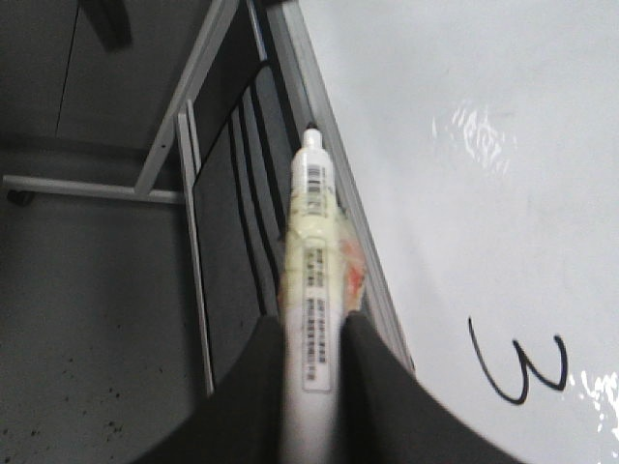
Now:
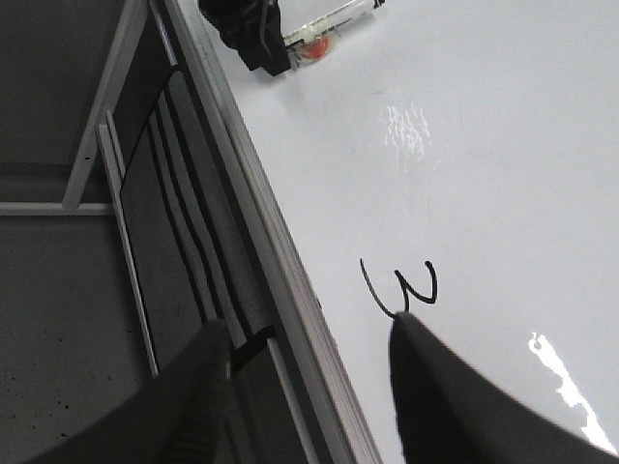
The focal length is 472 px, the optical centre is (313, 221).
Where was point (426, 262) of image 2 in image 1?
[555, 336]
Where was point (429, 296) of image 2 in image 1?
[557, 381]
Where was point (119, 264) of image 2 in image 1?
[182, 254]
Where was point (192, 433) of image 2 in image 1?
on the gripper
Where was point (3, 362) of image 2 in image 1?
[63, 341]
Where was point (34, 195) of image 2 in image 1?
[110, 178]
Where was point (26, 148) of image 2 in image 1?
[107, 131]
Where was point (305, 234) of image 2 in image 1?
[400, 276]
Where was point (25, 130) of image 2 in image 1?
[108, 114]
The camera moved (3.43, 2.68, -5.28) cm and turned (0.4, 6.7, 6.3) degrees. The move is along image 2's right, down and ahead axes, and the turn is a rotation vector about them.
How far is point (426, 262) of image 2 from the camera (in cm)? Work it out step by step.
In image 1: (555, 336)
Lens distortion: small
Without the rotation = (555, 336) rotated by (-0.4, -6.7, -6.3) degrees = (500, 310)
Disparity in x = 500 - 426 = 74 px
Pixels from centre = 500 - 313 = 187 px
Depth = (focal length * move right - pixels from centre * move ahead) / disparity = (472 * 3.43 - 187 * (-5.28)) / 74 = (1618.96 - (-987.36)) / 74 = 2606.32 / 74 = 35.2 cm
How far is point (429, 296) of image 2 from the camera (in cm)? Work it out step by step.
In image 1: (557, 381)
Lens distortion: small
Without the rotation = (557, 381) rotated by (-0.4, -6.7, -6.3) degrees = (506, 353)
Disparity in x = 506 - 429 = 77 px
Pixels from centre = 506 - 313 = 193 px
Depth = (focal length * move right - pixels from centre * move ahead) / disparity = (472 * 3.43 - 193 * (-5.28)) / 77 = (1618.96 - (-1019.04)) / 77 = 2638 / 77 = 34.3 cm
